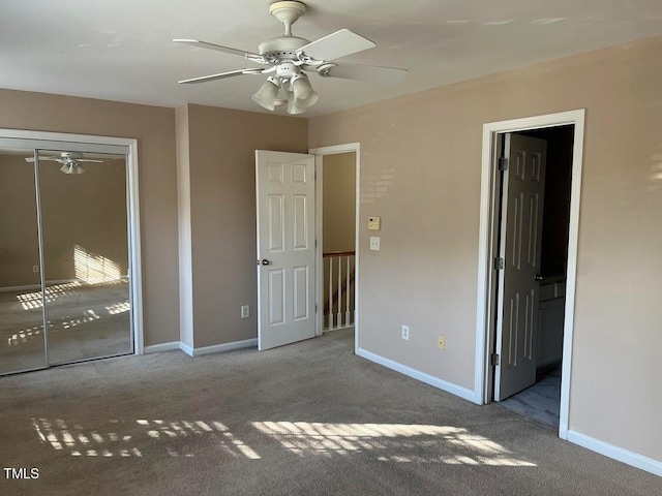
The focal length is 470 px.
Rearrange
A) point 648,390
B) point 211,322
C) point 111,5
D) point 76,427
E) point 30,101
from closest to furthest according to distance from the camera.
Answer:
point 111,5 < point 648,390 < point 76,427 < point 30,101 < point 211,322

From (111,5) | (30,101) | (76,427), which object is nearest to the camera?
(111,5)

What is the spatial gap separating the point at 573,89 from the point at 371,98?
5.64 ft

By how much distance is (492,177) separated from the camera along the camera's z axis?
3412mm

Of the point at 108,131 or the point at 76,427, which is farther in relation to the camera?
the point at 108,131

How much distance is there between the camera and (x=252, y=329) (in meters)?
4.98

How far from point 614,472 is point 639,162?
1749 mm

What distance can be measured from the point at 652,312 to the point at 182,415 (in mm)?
3032

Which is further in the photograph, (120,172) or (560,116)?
(120,172)

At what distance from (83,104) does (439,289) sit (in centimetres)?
347

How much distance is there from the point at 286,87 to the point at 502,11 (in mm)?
1110

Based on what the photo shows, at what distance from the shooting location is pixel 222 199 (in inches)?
184

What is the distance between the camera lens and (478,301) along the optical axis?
3537 mm

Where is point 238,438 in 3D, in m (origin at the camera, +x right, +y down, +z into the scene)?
(-0.59, 1.22, 3.01)

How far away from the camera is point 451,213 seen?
369cm

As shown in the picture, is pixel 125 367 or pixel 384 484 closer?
pixel 384 484

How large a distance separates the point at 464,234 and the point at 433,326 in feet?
2.70

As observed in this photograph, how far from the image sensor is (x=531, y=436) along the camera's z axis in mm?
3068

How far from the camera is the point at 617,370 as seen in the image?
9.10 ft

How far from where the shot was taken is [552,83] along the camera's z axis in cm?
300

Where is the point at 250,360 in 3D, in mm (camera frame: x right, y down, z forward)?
(-768, 1075, 4512)

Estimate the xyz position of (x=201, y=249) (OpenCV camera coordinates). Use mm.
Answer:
(-1258, 15, 4566)

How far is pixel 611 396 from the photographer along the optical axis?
2.81m
